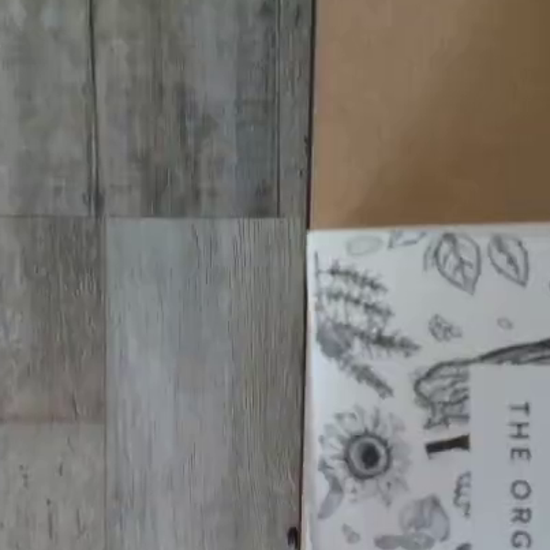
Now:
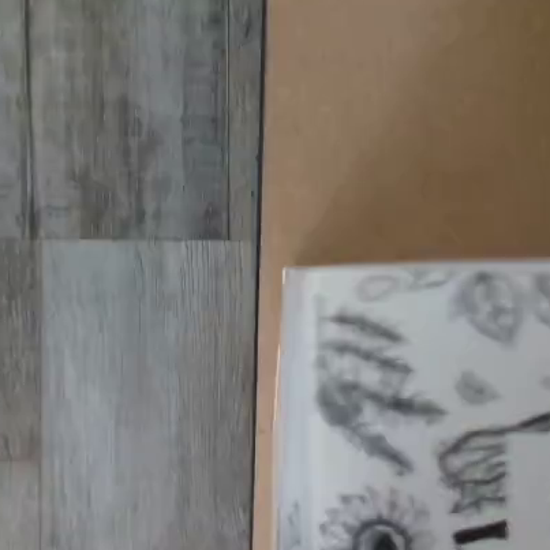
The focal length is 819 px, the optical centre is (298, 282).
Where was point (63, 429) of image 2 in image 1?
[126, 393]
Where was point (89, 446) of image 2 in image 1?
[150, 409]
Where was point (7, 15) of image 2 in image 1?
[73, 8]
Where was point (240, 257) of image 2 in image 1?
[289, 233]
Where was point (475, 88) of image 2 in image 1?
[513, 70]
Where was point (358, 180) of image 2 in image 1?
[402, 158]
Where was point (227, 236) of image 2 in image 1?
[277, 213]
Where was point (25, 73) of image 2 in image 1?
[90, 62]
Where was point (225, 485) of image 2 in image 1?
[276, 446]
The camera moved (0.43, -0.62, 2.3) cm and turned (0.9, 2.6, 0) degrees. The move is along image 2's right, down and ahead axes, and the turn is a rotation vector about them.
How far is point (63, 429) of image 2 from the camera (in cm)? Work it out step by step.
Same point in image 1: (126, 393)
Lens distortion: small
Corrected for the turn = (126, 393) rotated by (-0.9, -2.6, 0) degrees = (86, 407)
Shift in x = 86 - 63 = 23 px
Pixels from centre = 86 - 298 = -212 px
Depth = (focal length * move right - pixels from centre * move ahead) / shift = (819 * 0.43 - (-212) * 2.3) / 23 = (352.17 - (-487.6)) / 23 = 839.77 / 23 = 36.5 cm
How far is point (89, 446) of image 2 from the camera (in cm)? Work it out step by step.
Same point in image 1: (150, 409)
Lens distortion: small
Corrected for the turn = (150, 409) rotated by (-0.9, -2.6, 0) degrees = (111, 423)
Shift in y = 423 - 446 = -23 px
Pixels from centre = 423 - 282 = 141 px
Depth = (focal length * move down - pixels from centre * move ahead) / shift = (819 * (-0.62) - 141 * 2.3) / (-23) = (-507.78 - 324.3) / (-23) = -832.08 / (-23) = 36.2 cm
